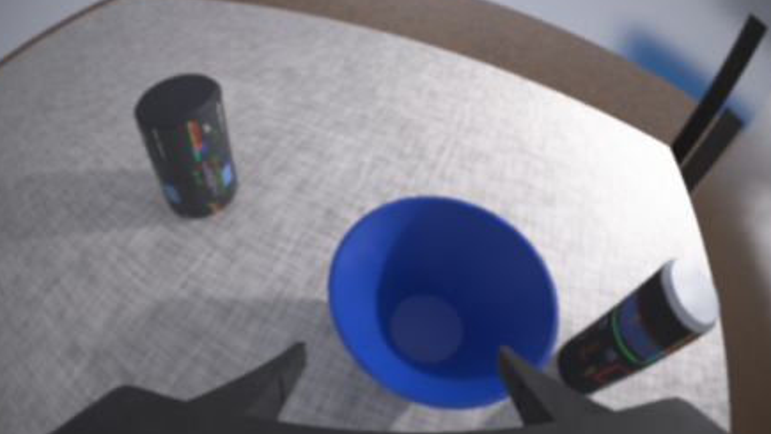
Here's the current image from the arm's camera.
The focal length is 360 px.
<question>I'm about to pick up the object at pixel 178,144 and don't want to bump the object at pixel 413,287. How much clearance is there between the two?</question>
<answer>13 centimeters</answer>
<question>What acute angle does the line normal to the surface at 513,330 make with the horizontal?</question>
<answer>33°</answer>
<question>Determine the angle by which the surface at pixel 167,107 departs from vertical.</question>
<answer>90°</answer>
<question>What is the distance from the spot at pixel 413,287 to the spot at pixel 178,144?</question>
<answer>21 centimeters</answer>
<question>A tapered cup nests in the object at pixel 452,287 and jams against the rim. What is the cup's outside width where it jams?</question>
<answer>14 centimeters</answer>
